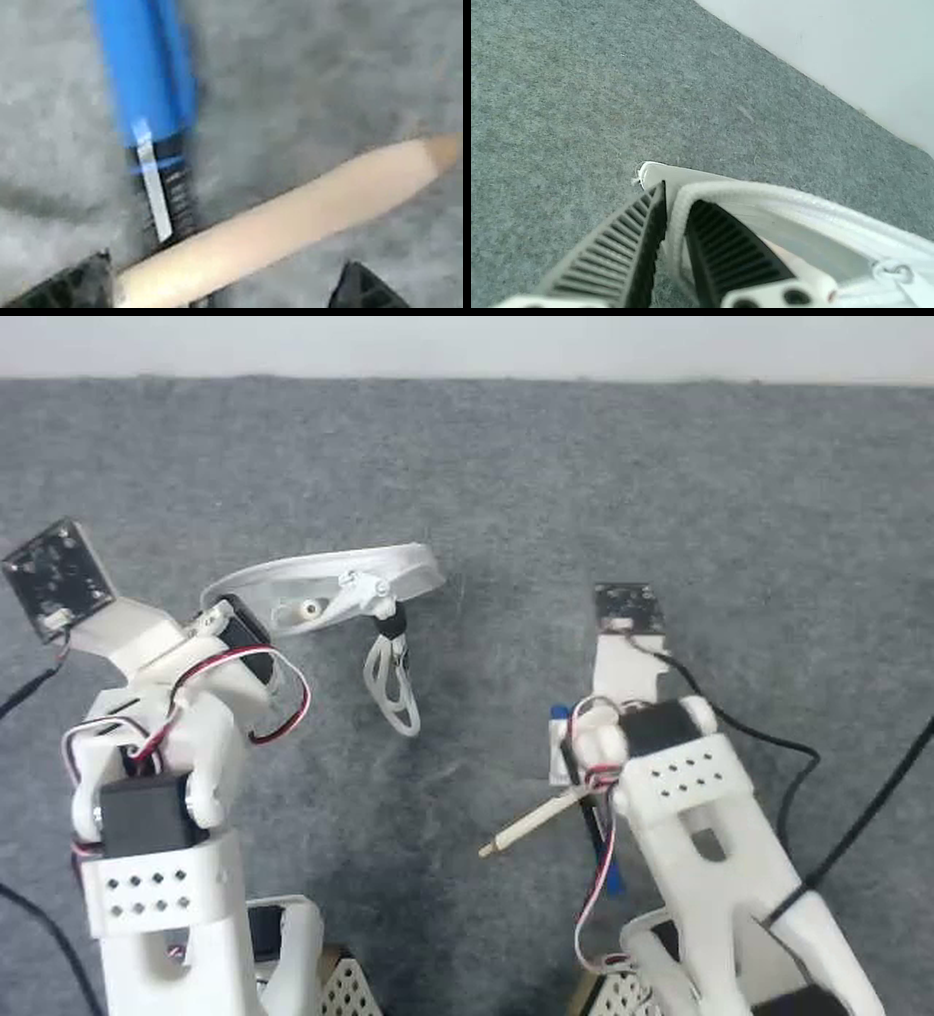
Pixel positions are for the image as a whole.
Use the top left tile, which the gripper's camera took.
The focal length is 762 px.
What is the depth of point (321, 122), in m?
0.157
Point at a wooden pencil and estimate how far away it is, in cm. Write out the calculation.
Location: (294, 214)
Edges: (272, 200), (296, 251)
Span in pixels = √((296 − 272)² + (251 − 200)²) = 56 px
Actual span ≈ 1.0 cm
Distance = focal length × actual span ÷ span in pixels = 762 × 1.0 ÷ 56 = 13.6 cm
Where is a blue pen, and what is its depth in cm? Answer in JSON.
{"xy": [143, 67], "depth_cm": 14.8}
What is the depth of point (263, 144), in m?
0.159
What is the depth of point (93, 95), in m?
0.161
